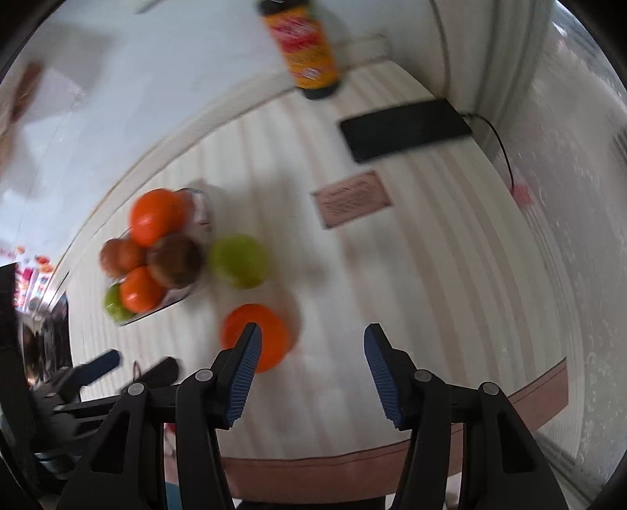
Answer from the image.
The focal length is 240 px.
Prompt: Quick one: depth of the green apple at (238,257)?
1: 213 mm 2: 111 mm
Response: 1: 213 mm

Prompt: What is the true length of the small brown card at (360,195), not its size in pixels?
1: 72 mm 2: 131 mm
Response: 1: 72 mm

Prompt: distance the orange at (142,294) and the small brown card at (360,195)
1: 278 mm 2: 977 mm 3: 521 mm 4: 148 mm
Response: 1: 278 mm

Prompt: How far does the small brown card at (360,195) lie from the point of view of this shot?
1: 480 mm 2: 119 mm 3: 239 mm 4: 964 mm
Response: 3: 239 mm

